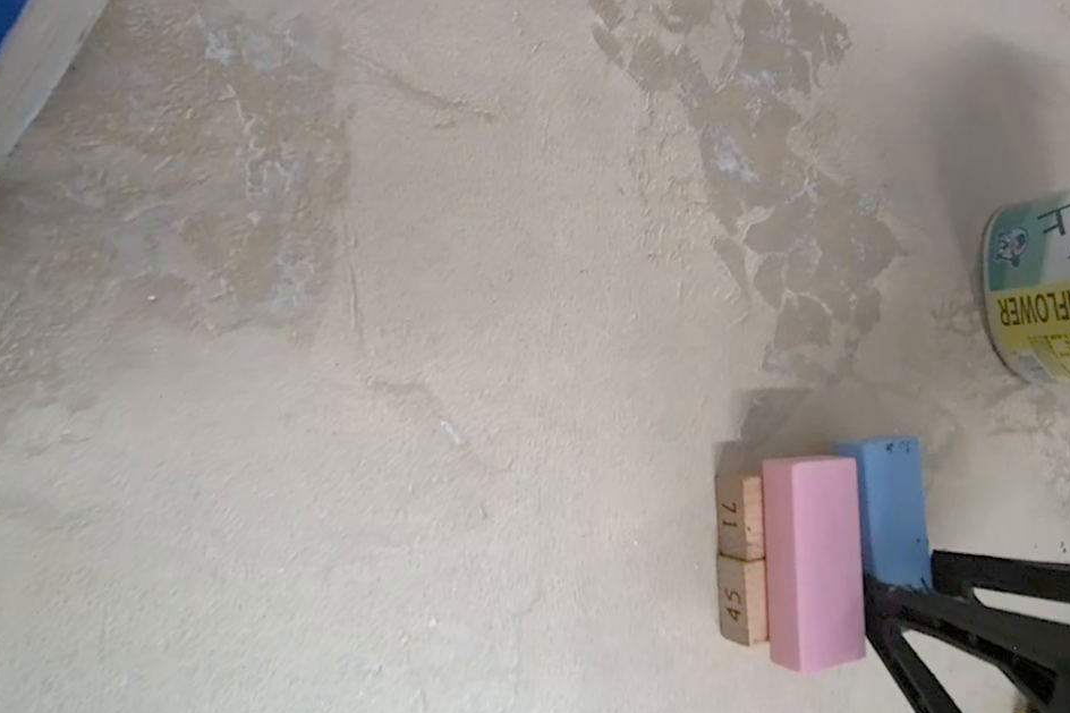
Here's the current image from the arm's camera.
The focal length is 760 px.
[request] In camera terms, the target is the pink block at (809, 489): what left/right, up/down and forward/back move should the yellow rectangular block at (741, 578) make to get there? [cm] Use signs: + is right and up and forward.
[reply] (2.1, 2.8, -0.5)
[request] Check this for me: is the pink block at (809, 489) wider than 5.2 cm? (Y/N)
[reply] N
